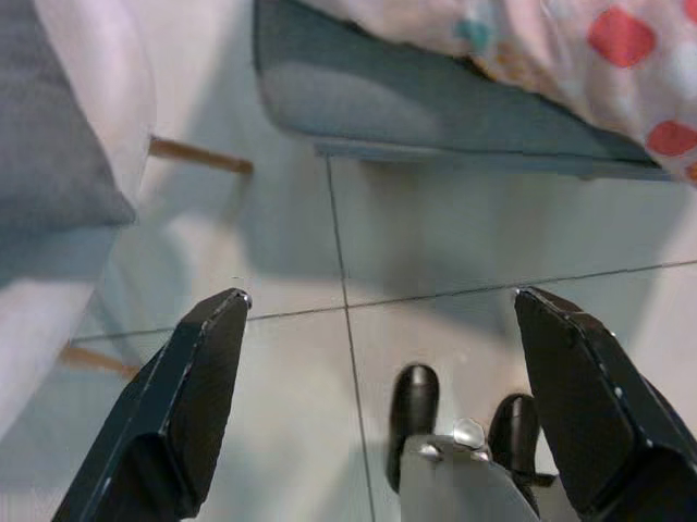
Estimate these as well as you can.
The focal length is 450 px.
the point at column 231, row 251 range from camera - 28 in
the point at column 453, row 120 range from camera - 13 in
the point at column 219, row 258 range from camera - 28 in
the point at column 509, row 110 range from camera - 13 in
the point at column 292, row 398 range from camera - 27 in
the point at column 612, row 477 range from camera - 3 in
